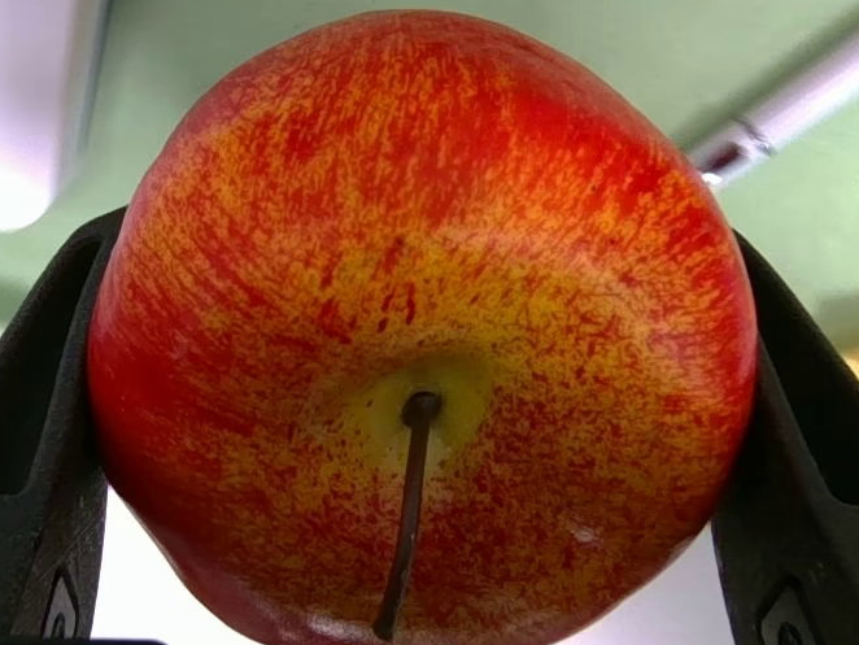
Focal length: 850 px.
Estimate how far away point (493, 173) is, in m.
0.076
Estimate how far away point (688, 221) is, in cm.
8.2
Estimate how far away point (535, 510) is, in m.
0.085
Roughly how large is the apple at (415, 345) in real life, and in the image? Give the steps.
Physical size ≈ 6.9 cm
Opposite edges: (220, 79), (609, 609)
Size in pixels = √((609 − 220)² + (609 − 79)²) = 657 px
